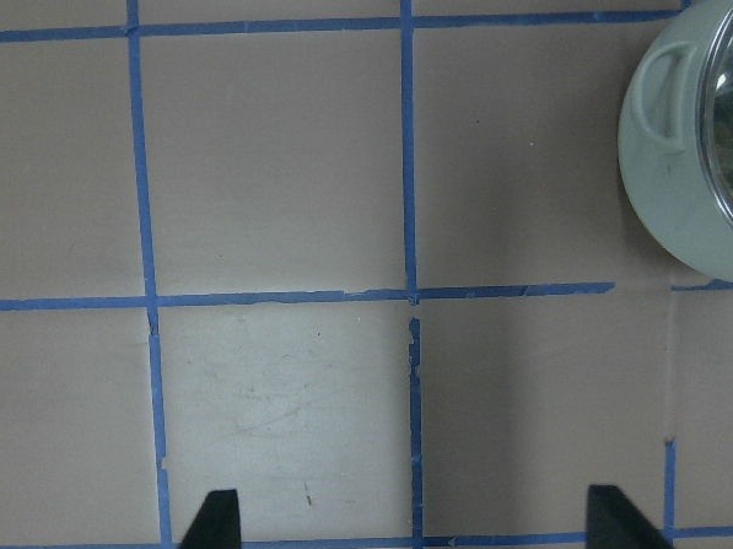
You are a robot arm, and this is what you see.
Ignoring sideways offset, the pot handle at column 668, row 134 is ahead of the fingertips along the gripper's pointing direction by 0.257 metres.
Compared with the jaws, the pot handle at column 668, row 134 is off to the right.
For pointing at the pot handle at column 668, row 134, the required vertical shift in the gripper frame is up.
